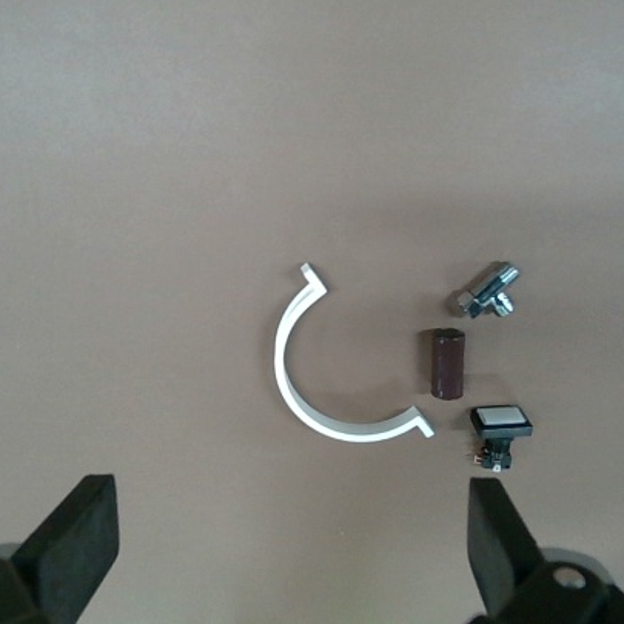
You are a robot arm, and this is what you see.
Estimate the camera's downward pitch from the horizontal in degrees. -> 74
